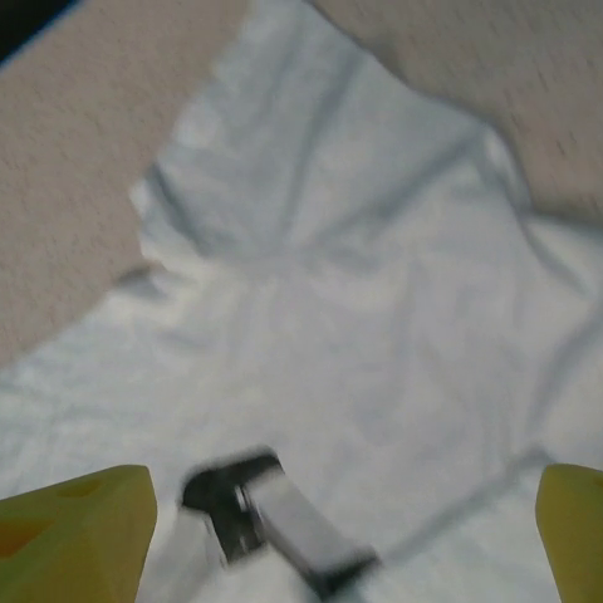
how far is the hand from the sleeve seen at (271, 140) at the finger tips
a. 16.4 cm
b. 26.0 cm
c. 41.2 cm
b

